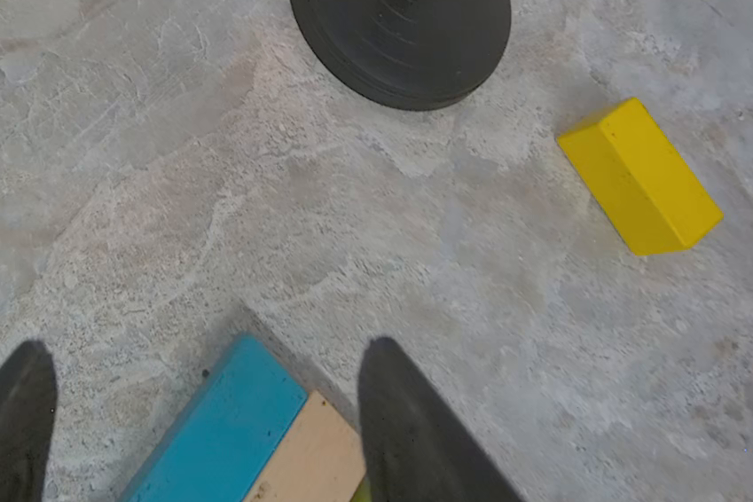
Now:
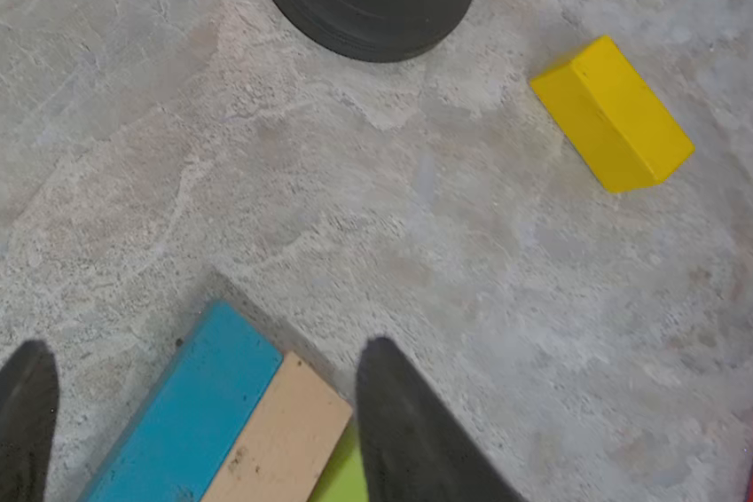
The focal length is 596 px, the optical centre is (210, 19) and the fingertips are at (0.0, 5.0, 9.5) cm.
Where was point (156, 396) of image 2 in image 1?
[182, 424]
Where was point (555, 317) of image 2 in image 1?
[578, 377]
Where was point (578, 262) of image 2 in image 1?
[603, 322]
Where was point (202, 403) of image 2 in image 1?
[227, 435]
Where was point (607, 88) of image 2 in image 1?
[635, 150]
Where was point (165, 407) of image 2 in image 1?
[190, 436]
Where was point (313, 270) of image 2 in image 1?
[338, 311]
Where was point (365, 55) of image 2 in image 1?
[396, 102]
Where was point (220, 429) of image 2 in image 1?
[244, 463]
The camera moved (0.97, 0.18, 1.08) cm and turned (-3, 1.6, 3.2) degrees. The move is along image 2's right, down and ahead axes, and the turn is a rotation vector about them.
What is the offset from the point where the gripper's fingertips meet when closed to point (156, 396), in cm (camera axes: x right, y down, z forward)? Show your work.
Same point in image 1: (182, 424)
Lens distortion: small
Without the rotation = (182, 424) rotated by (3, -1.6, -3.2) degrees = (188, 382)
Shift in x = 188 - 156 = 32 px
Pixels from centre = 188 - 210 = -22 px
Depth = (focal length · move right - pixels from centre · move ahead) / shift = (596 · 0.97 - (-22) · 1.08) / 32 = (578.12 - (-23.76)) / 32 = 601.88 / 32 = 18.8 cm
Right of the camera ≈ -1.7 cm
Down from the camera ≈ 11.1 cm
From the fingertips = (right, down, depth) - fingertips = (-1.7, 11.1, 18.8) - (0.0, 5.0, 9.5) = (-1.7, 6.1, 9.3) cm
Between the fingers? no
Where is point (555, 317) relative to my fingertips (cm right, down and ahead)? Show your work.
Same point in image 1: (578, 377)
Lens distortion: small
Without the rotation = (578, 377) rotated by (3, -1.6, -3.2) degrees = (563, 311)
Shift in x = 563 - 555 = 8 px, too small to triangulate
Depth ≈ 24.2 cm
Right of the camera ≈ 14.1 cm
Down from the camera ≈ 11.3 cm
From the fingertips = (right, down, depth) - fingertips = (14.1, 11.3, 24.2) - (0.0, 5.0, 9.5) = (14.1, 6.3, 14.7) cm
Between the fingers? no
